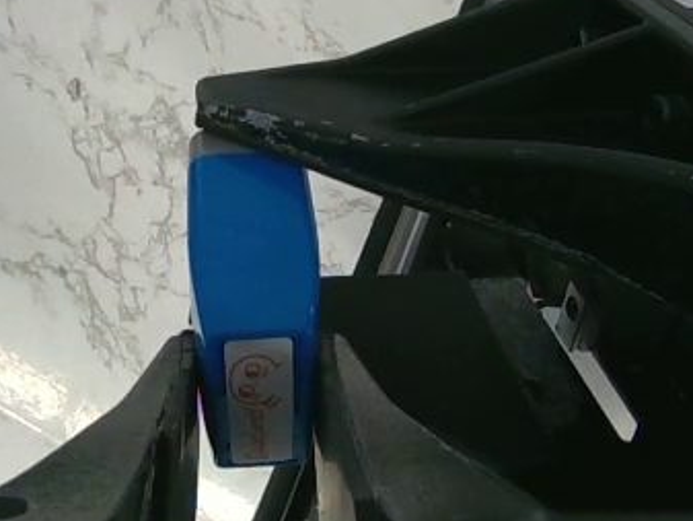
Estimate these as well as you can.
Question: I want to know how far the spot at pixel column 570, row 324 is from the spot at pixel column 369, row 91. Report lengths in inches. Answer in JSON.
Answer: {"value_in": 2.9}

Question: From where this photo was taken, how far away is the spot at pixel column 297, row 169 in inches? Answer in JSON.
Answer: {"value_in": 5.4}

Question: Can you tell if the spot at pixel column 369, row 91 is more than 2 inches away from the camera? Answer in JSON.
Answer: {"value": true}

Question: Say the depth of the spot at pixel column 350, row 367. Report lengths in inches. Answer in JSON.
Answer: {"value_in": 4.8}

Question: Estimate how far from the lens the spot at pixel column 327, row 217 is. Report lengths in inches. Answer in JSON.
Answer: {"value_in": 21.5}

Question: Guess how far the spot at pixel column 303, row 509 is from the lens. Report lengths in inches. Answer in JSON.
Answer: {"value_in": 20.0}

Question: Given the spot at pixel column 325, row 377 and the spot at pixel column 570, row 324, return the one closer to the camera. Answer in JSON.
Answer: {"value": "spot at pixel column 325, row 377"}

